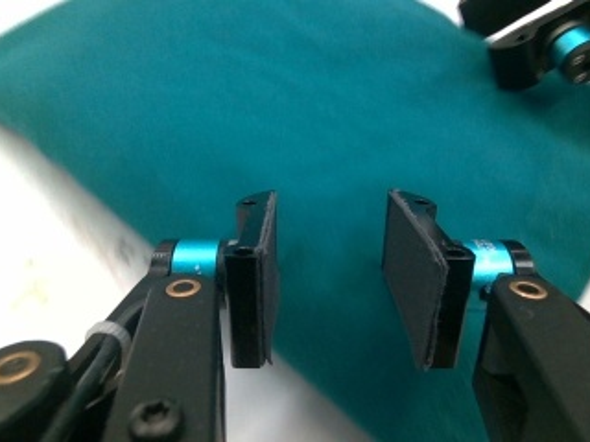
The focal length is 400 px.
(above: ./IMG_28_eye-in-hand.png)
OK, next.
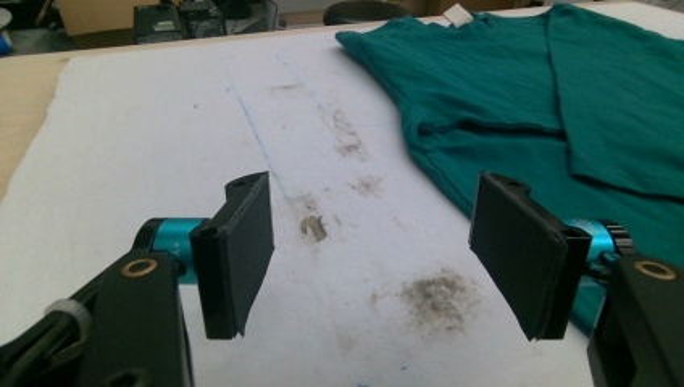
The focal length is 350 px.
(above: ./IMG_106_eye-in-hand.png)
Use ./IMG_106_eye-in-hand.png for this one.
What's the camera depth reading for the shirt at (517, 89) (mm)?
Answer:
281 millimeters
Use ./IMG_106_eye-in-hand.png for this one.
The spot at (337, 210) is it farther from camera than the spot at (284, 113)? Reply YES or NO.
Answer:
NO
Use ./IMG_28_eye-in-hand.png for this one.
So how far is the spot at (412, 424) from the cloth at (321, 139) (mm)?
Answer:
106 millimeters
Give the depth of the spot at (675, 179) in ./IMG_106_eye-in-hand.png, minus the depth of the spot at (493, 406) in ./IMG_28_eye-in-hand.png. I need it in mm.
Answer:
127 millimeters
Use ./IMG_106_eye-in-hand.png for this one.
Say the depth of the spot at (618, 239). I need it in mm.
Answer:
79 millimeters
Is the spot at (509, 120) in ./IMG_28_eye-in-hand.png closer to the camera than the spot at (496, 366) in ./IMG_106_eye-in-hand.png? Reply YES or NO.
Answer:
NO
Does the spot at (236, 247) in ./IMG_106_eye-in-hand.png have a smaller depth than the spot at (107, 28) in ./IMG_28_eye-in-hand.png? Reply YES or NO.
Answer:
YES
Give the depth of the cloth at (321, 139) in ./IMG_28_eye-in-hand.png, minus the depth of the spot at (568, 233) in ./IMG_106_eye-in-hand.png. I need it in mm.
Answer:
89 millimeters
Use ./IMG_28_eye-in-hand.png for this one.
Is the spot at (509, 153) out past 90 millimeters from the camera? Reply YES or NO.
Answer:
YES
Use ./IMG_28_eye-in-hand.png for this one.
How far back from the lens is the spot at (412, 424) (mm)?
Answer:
106 millimeters
